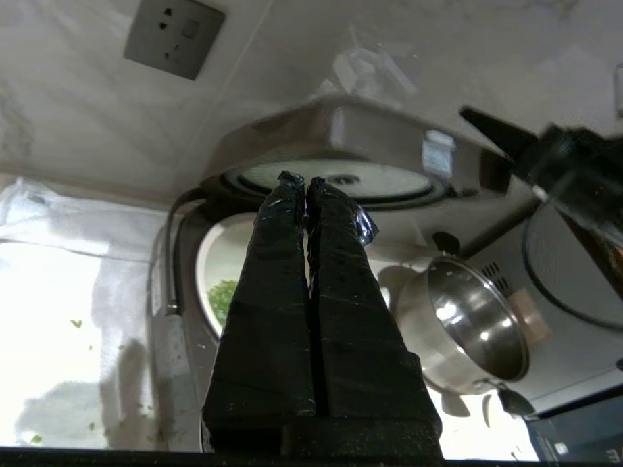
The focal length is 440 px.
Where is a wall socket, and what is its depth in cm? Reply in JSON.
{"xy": [173, 32], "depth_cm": 50.5}
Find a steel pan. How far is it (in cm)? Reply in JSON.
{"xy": [468, 326], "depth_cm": 88.5}
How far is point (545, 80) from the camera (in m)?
0.703
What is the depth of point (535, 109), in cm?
75.0
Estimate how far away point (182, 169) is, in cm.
67.7
